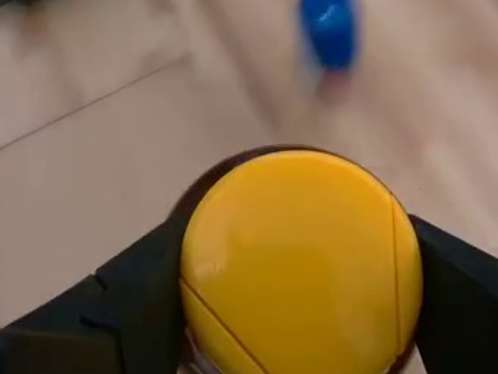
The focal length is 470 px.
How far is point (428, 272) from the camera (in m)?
0.09
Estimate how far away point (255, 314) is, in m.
0.08
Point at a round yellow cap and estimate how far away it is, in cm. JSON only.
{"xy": [304, 284], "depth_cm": 8.2}
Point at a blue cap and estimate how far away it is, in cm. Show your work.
Location: (326, 5)
Edges: (303, 28), (356, 22)
Span in the image = sqrt((356 - 303)^2 + (28 - 22)^2) = 53 px
True span ≈ 3.5 cm
Distance from the camera = focal length * true span / span in the image = 470 * 3.5 / 53 = 31.0 cm
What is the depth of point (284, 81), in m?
0.40
